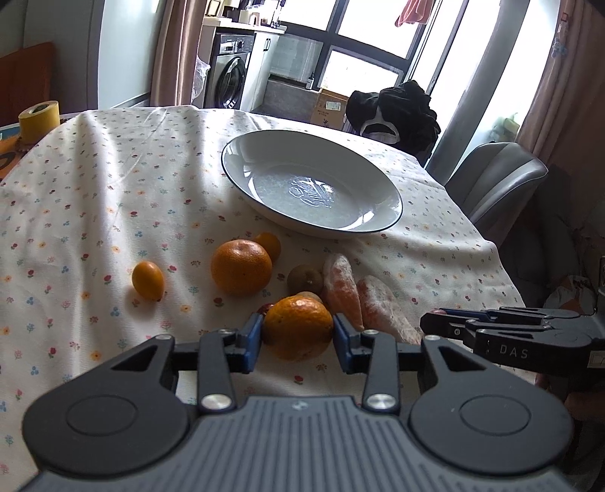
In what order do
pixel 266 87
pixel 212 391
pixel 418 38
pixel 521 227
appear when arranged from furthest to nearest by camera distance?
pixel 266 87 → pixel 418 38 → pixel 521 227 → pixel 212 391

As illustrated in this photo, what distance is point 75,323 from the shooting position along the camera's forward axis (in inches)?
5.72

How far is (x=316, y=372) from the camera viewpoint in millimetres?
179

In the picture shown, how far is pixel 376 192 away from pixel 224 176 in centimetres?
18.5

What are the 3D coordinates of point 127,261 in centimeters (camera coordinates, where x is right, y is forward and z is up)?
(-13.5, 19.3, -0.7)

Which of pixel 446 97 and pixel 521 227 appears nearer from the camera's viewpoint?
pixel 521 227

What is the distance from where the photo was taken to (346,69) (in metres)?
2.351

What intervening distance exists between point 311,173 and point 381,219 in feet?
0.383

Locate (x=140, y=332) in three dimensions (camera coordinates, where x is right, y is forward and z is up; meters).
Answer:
(-0.102, 0.156, -0.051)

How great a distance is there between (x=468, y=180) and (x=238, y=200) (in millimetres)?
1201

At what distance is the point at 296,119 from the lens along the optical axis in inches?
102.46

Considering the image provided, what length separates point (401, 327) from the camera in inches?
7.96

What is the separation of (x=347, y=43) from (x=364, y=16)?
1.155 ft

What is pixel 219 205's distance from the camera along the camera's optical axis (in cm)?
26.6

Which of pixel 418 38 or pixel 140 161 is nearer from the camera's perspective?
pixel 140 161

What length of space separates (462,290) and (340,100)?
7.686 ft

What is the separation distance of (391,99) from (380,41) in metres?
1.682

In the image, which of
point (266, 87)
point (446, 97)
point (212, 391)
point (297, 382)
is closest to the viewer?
point (212, 391)

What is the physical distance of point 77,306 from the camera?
0.154 m

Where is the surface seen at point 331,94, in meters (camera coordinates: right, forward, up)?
(0.301, 2.238, 1.422)

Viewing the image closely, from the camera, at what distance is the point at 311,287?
210 mm

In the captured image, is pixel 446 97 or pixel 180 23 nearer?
pixel 180 23

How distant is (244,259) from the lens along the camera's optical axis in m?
0.188
